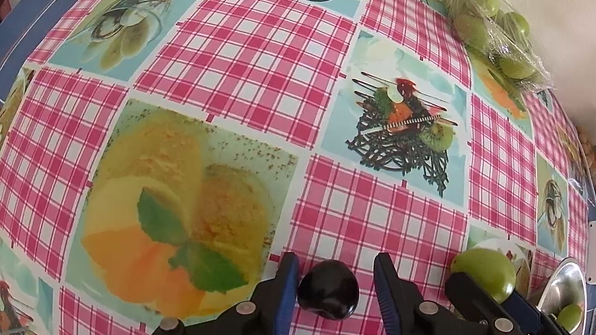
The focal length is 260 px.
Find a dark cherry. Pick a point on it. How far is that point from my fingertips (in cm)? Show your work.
Where the fingertips would meet: pixel (334, 261), depth ≈ 13.1 cm
Dark cherry: pixel (328, 295), depth ≈ 10.9 cm
Forward = object depth − fingertip depth = 10.9 − 13.1 = -2.2 cm
Right of the fingertips ≈ -0.2 cm
Down from the fingertips ≈ 1.0 cm
Distance = √(forward² + right² + down²) = √((-2.2)² + (-0.2)² + 1.0²) = 2.4 cm
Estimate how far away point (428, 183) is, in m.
0.17
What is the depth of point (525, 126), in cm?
24.4
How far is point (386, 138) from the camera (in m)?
0.17
